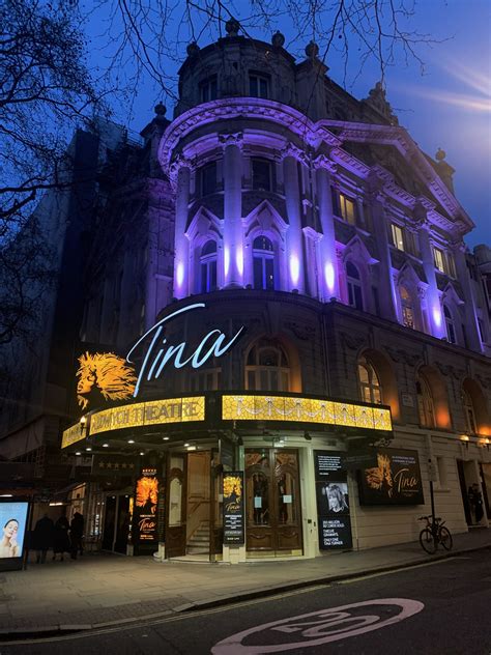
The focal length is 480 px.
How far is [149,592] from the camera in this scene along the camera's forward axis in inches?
425

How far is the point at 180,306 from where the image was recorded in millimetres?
20188

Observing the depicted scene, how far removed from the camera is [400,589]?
398 inches

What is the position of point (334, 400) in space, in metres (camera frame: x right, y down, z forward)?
(2.95, 2.44, 16.11)

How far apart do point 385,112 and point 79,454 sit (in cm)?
2857

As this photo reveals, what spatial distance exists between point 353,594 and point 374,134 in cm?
2502

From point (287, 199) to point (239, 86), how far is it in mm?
6419

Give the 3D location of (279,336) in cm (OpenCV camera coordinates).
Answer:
(135, 35, 1931)

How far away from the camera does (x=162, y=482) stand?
1809cm

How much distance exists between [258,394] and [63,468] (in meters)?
15.9

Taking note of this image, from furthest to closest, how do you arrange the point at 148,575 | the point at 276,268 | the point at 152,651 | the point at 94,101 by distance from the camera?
the point at 276,268, the point at 148,575, the point at 94,101, the point at 152,651

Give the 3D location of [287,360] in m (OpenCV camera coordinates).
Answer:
(1.72, 1.34, 19.78)

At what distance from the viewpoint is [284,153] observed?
23125mm

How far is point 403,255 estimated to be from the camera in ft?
90.8

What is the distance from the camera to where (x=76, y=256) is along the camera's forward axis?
121 ft

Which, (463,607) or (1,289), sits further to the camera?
(1,289)

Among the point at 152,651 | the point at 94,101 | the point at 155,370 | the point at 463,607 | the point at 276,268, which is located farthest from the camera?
the point at 276,268

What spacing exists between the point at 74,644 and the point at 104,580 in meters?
6.02

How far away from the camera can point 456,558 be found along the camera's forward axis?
50.3ft

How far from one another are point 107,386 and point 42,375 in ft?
50.8

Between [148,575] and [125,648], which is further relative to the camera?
[148,575]

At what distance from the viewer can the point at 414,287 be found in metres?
27.6

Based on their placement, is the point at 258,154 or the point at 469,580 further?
the point at 258,154
